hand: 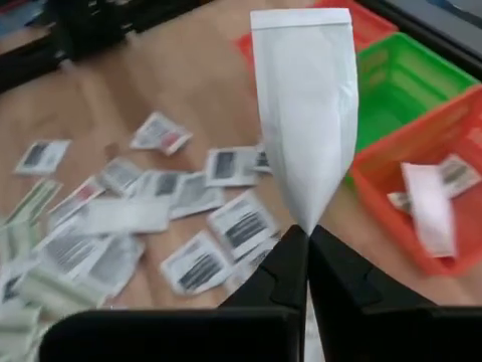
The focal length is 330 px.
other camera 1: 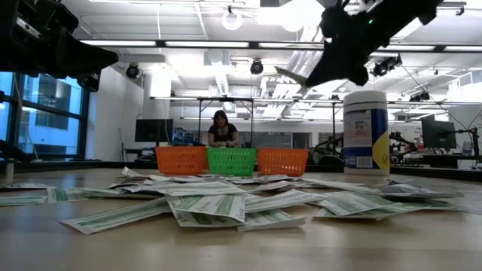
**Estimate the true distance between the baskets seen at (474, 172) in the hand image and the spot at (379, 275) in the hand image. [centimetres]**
28.0 centimetres

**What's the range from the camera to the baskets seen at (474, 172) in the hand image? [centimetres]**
27.6 centimetres

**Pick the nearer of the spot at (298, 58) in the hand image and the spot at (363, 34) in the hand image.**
the spot at (298, 58) in the hand image

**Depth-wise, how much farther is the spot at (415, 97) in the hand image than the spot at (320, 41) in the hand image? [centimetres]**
22.9 centimetres

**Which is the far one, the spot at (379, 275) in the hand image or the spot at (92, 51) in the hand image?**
the spot at (92, 51) in the hand image

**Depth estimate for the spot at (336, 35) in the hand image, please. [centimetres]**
10.8 centimetres

